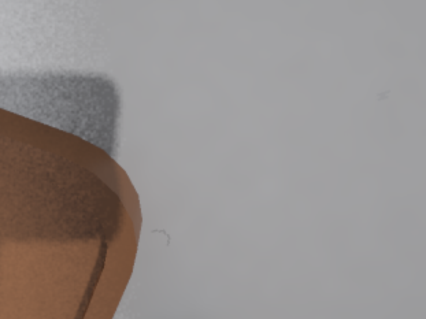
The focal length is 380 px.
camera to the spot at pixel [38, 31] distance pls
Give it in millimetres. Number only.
73

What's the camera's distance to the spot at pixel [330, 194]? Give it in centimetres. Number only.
9.3

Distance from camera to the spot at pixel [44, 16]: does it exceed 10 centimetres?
Nope.

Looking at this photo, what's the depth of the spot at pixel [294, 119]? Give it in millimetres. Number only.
84

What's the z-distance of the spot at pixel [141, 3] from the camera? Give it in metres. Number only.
0.073

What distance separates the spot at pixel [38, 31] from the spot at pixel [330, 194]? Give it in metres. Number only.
0.073

